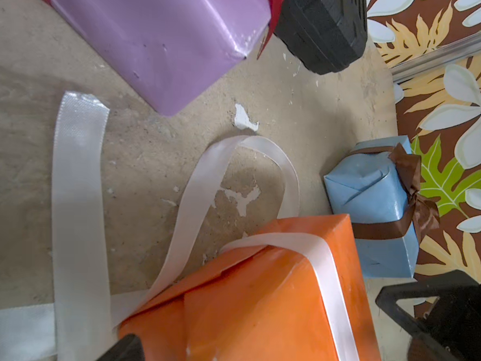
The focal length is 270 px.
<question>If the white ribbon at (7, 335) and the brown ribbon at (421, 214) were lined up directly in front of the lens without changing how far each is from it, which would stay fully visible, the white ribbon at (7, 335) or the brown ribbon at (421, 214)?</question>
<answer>The white ribbon.</answer>
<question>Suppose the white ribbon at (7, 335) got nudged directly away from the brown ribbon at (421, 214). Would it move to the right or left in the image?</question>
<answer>Left.</answer>
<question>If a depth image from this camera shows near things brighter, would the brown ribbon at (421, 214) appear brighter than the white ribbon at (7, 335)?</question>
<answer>No.</answer>
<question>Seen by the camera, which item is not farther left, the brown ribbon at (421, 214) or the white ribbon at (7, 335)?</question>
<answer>The brown ribbon.</answer>
